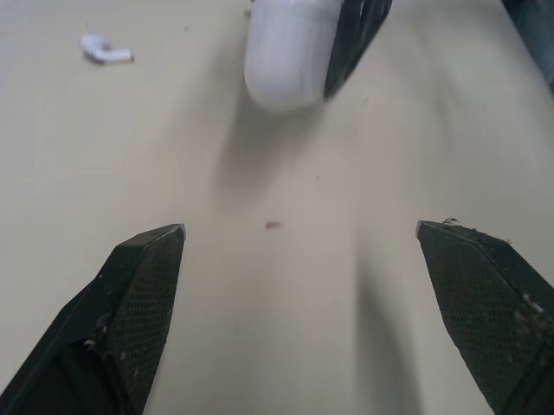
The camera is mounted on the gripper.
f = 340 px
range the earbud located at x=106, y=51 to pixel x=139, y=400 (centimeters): 20.9
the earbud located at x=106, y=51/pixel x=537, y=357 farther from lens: earbud located at x=106, y=51
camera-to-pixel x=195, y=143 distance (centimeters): 16.1
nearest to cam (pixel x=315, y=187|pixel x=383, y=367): pixel x=383, y=367
